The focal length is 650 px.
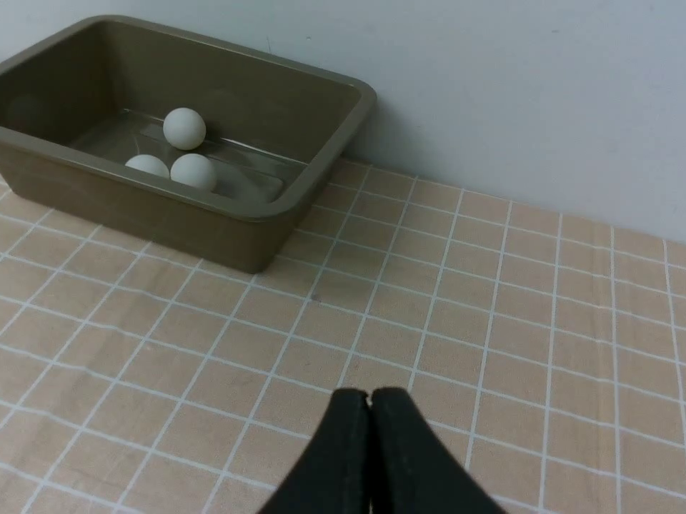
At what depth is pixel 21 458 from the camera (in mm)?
393

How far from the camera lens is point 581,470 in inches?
16.50

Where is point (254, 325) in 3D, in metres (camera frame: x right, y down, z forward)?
(-0.066, 0.052, 0.486)

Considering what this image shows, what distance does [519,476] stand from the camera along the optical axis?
412 millimetres

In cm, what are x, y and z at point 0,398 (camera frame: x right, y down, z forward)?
(-22.2, 9.2, 42.2)

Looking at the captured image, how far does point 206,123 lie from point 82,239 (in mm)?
192

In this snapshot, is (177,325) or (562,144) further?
(562,144)

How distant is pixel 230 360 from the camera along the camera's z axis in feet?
1.512

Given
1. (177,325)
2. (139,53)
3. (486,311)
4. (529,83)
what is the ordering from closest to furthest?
(177,325) → (486,311) → (529,83) → (139,53)

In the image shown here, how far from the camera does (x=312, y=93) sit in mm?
610

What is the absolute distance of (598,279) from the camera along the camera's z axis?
55.8 centimetres

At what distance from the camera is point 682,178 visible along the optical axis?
571 mm

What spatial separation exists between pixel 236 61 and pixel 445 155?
0.720 ft

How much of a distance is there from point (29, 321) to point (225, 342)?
14.1 centimetres

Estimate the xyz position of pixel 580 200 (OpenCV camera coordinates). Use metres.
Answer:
(0.226, -0.054, 0.616)

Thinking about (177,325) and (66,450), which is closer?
(66,450)

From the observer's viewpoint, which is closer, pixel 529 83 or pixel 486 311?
pixel 486 311

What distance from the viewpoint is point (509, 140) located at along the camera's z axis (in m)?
0.603

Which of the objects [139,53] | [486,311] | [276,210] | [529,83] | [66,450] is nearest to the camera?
[66,450]

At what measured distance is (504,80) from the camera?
0.570 m

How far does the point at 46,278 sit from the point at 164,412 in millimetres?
162

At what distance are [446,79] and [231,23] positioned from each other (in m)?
0.213
